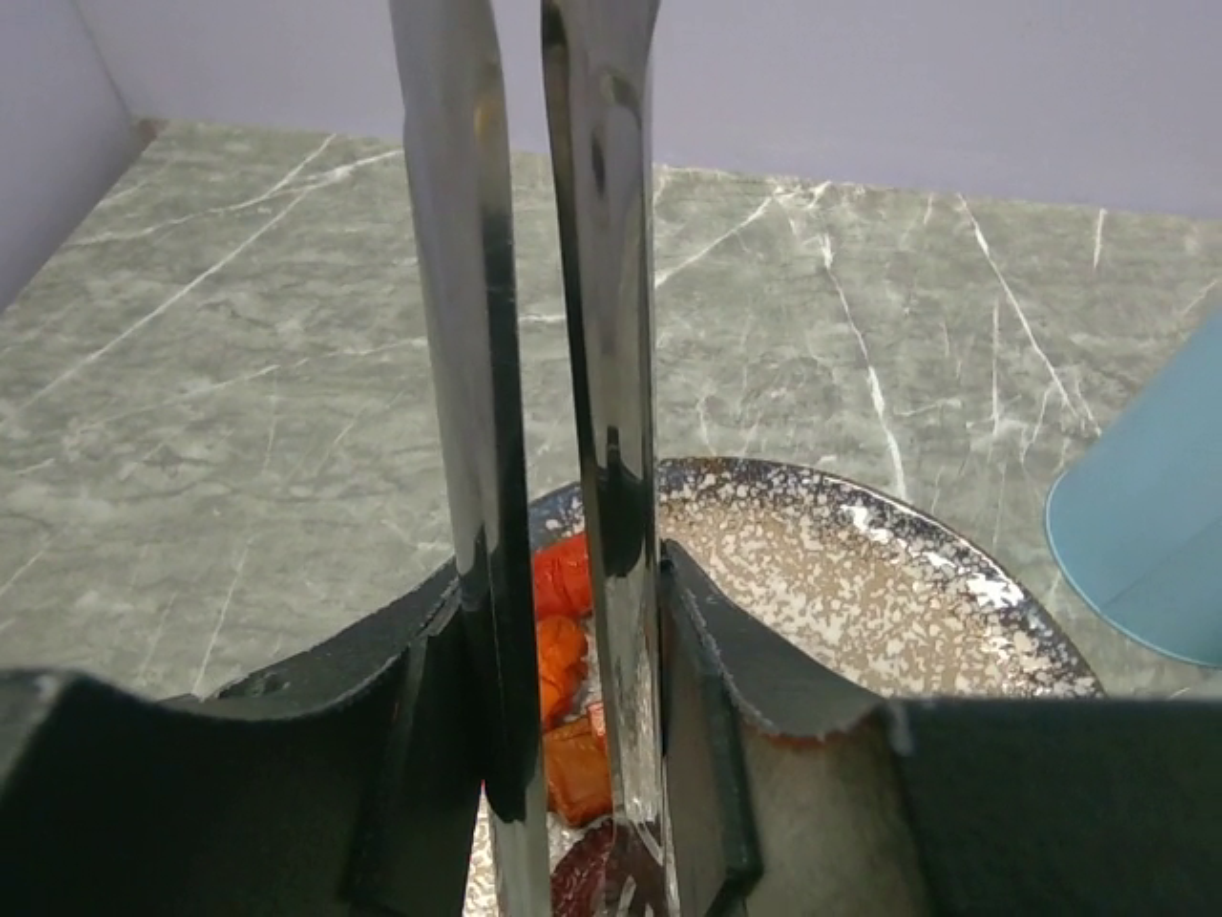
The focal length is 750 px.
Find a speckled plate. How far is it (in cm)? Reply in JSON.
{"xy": [888, 597], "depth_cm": 30.2}
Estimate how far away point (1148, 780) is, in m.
0.031
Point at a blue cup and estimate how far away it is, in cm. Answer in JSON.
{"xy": [1135, 511], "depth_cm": 28.2}
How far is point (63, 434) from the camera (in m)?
0.349
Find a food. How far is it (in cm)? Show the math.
Pixel: (562, 564)
Edges: (559, 540), (564, 615)
Apparent size = √((564 - 559)² + (615 - 540)²) = 75 px
True size ≈ 2.9 cm
Depth = focal length · true size / apparent size = 750 · 2.9 / 75 = 29.0 cm
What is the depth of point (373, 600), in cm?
30.4
